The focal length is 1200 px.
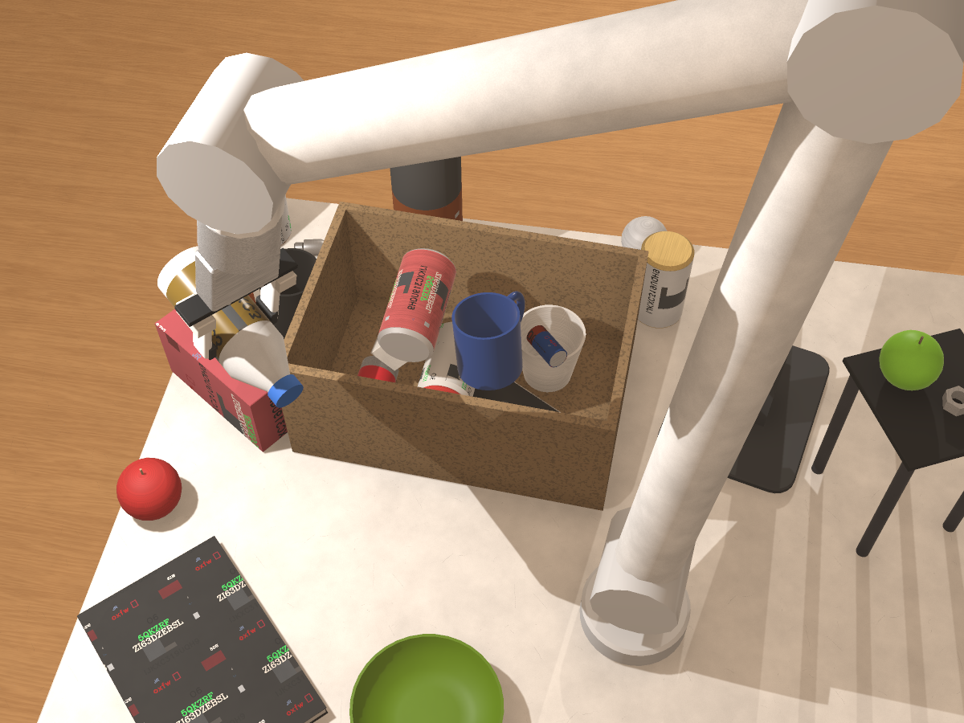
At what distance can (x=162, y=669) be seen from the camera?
127.2cm

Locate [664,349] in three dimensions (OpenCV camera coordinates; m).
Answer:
(0.236, -0.016, 1.544)

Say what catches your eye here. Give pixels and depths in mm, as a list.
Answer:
- bottle (238, 335): 1070 mm
- nut (951, 403): 1219 mm

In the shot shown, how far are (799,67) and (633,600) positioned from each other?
0.67 metres

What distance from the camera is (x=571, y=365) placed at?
4.778 feet

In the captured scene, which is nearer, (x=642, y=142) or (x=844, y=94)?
(x=844, y=94)

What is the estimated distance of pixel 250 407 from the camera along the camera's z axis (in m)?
1.37

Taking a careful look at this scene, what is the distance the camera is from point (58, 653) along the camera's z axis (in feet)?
6.82

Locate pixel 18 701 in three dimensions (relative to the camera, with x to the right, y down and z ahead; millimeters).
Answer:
(-785, 576, 2027)

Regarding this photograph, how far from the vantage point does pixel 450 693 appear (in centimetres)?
126.7

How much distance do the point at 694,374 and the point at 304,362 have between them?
601mm

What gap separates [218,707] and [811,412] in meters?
0.78

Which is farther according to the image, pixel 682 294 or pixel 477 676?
pixel 682 294

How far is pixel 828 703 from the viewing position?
1263 mm

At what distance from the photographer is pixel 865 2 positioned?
605 mm

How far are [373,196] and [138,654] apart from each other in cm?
161.1

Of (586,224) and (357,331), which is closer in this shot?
(357,331)

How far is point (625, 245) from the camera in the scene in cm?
160.1
